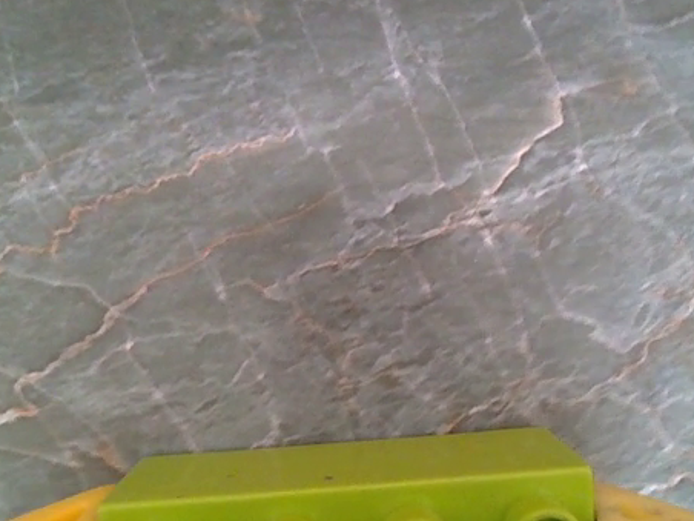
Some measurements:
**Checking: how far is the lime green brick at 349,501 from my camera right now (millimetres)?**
about 76 mm

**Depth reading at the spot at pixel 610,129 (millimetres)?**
about 95 mm

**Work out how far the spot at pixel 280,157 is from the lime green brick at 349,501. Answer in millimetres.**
about 51 mm

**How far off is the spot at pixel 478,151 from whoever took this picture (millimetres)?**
about 95 mm

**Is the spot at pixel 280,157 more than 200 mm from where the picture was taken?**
no

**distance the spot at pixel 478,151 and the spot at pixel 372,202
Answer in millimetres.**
about 18 mm

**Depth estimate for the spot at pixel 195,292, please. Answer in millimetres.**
about 93 mm

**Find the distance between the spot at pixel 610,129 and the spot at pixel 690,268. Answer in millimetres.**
about 26 mm

